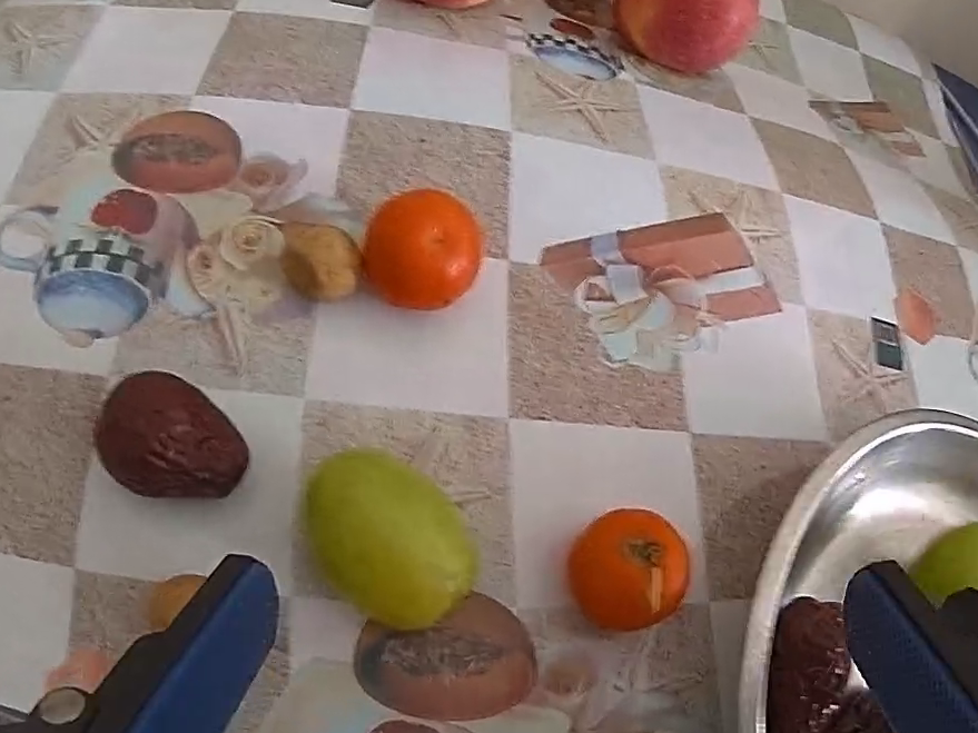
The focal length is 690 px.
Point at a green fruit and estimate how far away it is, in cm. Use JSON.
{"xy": [385, 533], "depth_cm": 15.6}
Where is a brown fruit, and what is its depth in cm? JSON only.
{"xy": [163, 438], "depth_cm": 15.3}
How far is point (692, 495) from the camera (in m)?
0.227
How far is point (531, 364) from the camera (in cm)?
22.9
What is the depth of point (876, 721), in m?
0.182
